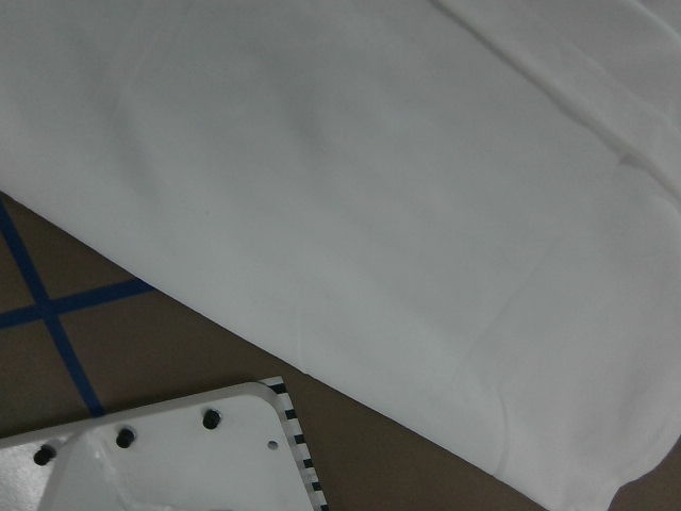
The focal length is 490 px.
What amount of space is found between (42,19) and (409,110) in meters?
0.199

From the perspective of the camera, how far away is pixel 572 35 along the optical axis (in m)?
0.250

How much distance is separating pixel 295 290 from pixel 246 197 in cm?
6.0

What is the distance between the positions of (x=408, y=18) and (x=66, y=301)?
0.257 m

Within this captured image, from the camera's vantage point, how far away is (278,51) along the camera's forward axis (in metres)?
0.257

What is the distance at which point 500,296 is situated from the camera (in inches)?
11.29

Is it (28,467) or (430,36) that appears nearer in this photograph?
(430,36)

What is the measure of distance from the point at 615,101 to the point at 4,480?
456 mm

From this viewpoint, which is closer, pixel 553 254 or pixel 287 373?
pixel 553 254

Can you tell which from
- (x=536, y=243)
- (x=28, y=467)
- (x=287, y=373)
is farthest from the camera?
(x=28, y=467)

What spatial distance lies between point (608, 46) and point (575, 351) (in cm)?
17.3

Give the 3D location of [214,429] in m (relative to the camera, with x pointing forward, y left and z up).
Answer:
(0.325, 0.084, -0.116)

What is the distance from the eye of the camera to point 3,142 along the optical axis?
27.2cm

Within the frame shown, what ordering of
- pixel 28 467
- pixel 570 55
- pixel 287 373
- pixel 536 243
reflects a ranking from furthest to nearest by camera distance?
pixel 28 467 → pixel 287 373 → pixel 536 243 → pixel 570 55

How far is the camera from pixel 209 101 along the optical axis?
0.266 m

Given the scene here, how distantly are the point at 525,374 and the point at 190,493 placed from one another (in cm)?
23.9

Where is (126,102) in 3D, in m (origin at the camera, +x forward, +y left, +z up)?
(0.268, 0.118, 0.082)

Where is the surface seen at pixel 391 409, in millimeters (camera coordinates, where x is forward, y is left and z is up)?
(316, -32, -100)

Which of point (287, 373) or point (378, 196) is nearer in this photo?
point (378, 196)

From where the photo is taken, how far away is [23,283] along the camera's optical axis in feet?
0.981

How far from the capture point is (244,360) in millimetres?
310

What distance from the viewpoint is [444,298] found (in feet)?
0.946

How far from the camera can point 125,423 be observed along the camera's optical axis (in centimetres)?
32.3
